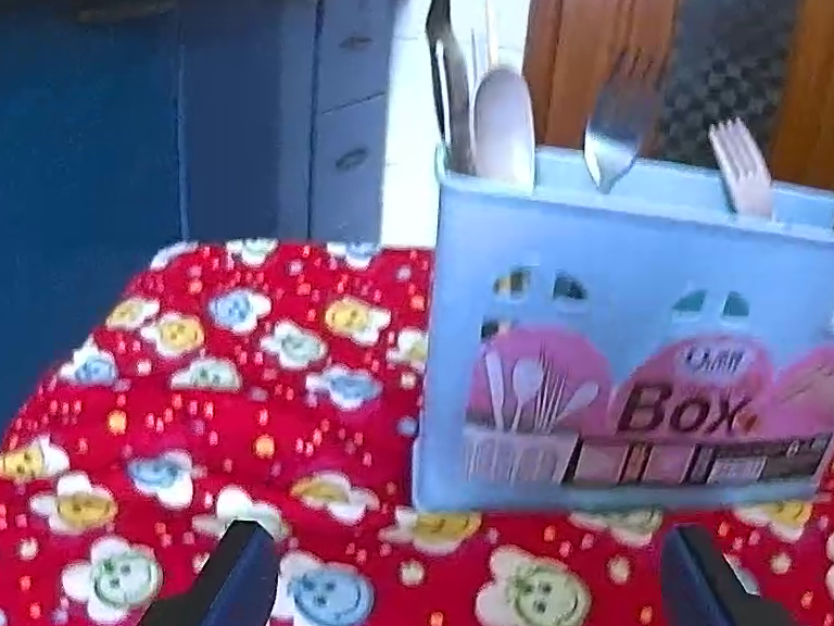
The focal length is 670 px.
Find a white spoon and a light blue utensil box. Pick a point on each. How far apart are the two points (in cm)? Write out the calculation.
White spoon: pixel (505, 128), depth ~ 23.8 cm
Light blue utensil box: pixel (641, 351), depth ~ 22.5 cm
Offset across the image ~ 9.4 cm
Depth offset = 23.8 - 22.5 = 1.3 cm
Total distance = sqrt(offset across the image**2 + depth offset**2) = sqrt(9.4**2 + 1.3**2) = 9.5 cm
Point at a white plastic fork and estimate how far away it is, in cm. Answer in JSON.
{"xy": [744, 166], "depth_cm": 26.1}
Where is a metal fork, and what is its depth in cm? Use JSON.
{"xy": [624, 123], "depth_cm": 24.8}
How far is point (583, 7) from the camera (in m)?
1.247
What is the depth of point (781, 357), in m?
0.234
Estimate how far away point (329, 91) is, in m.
1.108
